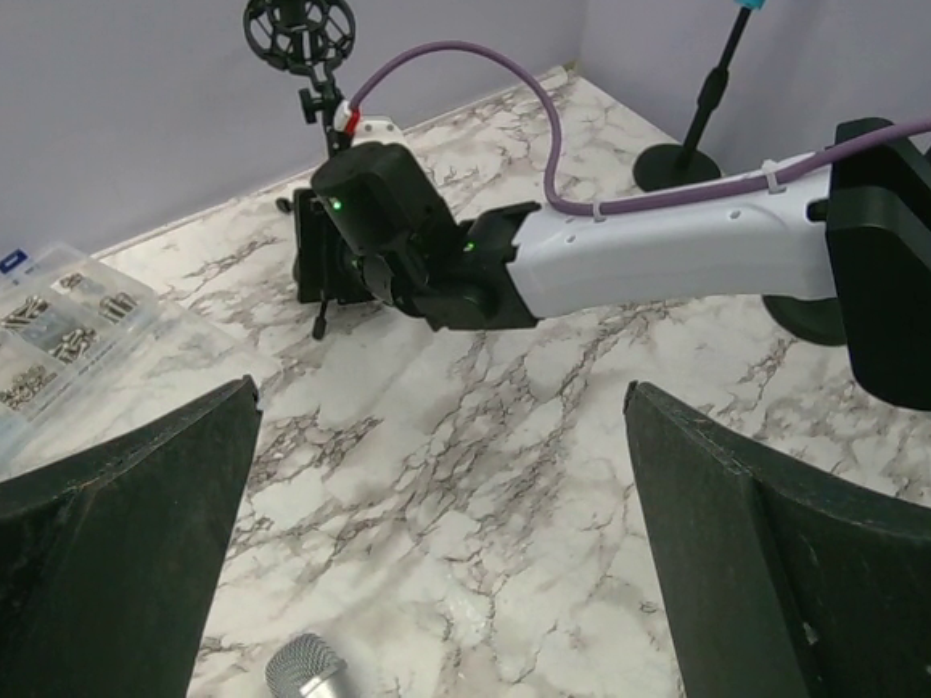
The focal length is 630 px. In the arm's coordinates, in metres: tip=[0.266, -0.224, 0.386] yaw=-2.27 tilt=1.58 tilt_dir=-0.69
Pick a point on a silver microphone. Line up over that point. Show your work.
Silver microphone: pixel (307, 669)
Where the gripper would land: (418, 695)
Error right in the image ≈ -0.071 m
Error up in the image ≈ 0.005 m
Image right, in the arm's axes = (cos(yaw), sin(yaw)) = (cos(-2.27), sin(-2.27)) = (-0.644, -0.765)
Image up, in the arm's axes = (-sin(yaw), cos(yaw)) = (0.765, -0.644)
Move = error right × image right + error up × image up = -0.071 × (-0.644, -0.765) + 0.005 × (0.765, -0.644) = (0.050, 0.051) m
Goal = tip + move = (0.266, -0.224) + (0.050, 0.051) = (0.316, -0.173) m
Length of the move = √(0.050² + 0.051²) = 0.071 m
Lined up to begin with (within 0.02 m)? 0.071 ≥ 0.02, so no
